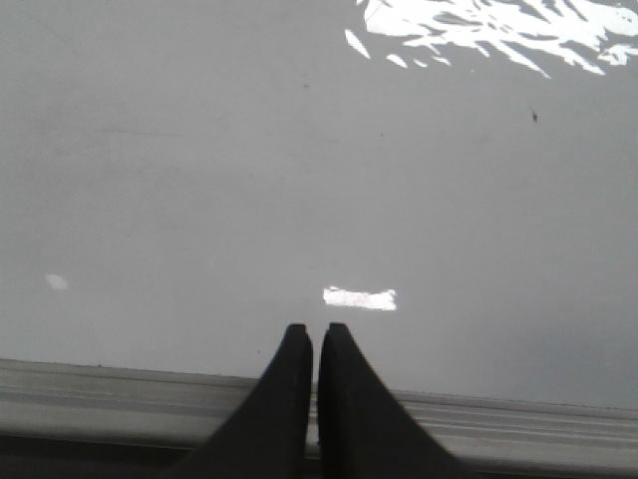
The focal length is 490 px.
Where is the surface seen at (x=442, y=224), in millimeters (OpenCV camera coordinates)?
(39, 1, 156)

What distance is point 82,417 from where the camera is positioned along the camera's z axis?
0.138 metres

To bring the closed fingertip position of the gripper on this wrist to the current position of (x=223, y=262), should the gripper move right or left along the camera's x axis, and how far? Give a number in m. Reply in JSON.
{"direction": "left", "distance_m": 0.029}

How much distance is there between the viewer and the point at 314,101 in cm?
16.2

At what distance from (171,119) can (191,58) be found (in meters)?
0.021

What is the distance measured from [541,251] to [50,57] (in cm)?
16.9

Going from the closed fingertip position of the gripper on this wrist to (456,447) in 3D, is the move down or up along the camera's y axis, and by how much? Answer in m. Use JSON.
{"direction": "down", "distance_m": 0.032}

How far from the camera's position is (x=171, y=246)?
15.3 cm

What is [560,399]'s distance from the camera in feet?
0.497

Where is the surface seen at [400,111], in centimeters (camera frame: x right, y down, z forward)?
(2.7, -3.6, 16.3)

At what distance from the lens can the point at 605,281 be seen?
0.519 ft

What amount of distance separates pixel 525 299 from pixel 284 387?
101mm

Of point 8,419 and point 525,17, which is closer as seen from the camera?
point 8,419

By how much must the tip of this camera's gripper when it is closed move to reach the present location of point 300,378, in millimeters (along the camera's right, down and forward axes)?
(-3, -5, -29)

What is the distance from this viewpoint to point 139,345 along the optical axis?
0.478 feet

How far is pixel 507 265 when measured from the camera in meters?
0.156

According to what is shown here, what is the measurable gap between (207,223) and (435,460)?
0.107 meters

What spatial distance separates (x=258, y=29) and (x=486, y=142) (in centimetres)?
8.4

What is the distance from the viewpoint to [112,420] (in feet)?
0.453

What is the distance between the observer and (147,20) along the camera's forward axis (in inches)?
6.31

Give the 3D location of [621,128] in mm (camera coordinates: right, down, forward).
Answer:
(101, -31, 166)

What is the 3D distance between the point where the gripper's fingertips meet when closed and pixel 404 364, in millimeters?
42

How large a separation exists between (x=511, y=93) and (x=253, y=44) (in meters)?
0.088
